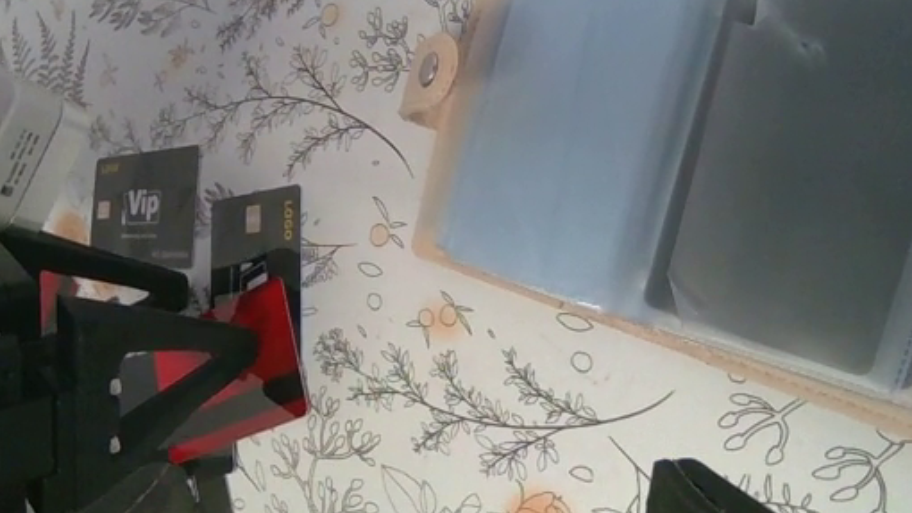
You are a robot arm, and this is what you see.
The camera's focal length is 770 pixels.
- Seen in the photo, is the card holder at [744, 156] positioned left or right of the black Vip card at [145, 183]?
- Right
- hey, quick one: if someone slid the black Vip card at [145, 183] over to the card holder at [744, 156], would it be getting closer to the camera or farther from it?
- Closer
